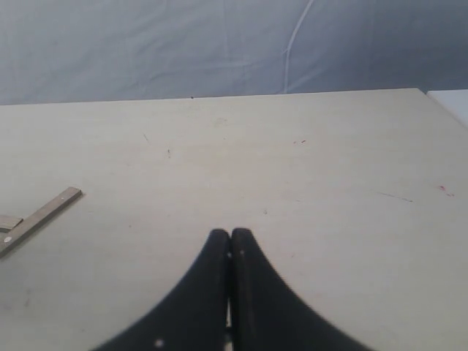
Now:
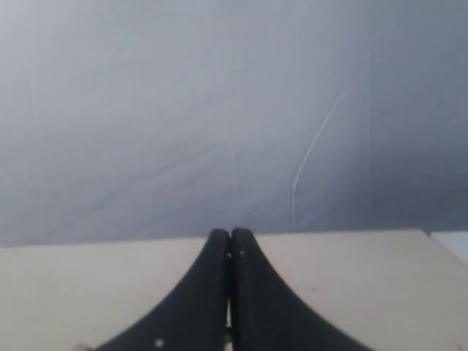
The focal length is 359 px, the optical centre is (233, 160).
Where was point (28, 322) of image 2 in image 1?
[18, 173]
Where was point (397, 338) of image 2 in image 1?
[383, 184]
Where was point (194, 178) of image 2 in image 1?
[181, 34]
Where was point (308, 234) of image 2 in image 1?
[302, 93]
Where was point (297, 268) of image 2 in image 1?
[289, 124]
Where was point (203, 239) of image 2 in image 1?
[193, 98]
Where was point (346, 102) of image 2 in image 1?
out of view
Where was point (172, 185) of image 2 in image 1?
[156, 42]
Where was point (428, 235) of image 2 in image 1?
[425, 93]
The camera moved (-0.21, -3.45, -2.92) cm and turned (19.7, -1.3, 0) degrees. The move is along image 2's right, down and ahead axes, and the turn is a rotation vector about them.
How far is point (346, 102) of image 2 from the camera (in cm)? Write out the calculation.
Match in image 1: out of view, so can't triangulate
Estimated depth ~ 81.3 cm
